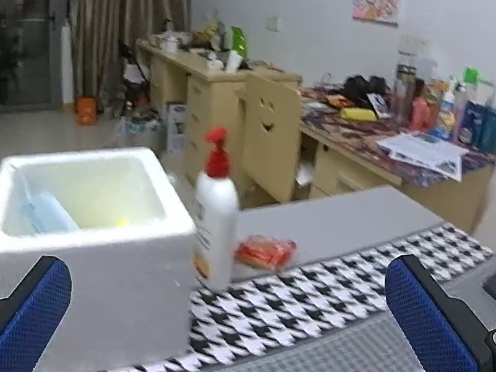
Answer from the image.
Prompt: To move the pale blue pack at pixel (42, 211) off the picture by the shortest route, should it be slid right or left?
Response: left

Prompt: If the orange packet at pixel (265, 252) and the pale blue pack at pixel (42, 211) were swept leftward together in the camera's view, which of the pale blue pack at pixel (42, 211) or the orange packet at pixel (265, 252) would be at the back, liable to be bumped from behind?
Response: the orange packet

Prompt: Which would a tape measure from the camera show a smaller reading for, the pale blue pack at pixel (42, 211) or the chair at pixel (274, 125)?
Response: the pale blue pack

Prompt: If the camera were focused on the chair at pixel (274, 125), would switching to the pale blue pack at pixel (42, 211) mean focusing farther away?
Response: no

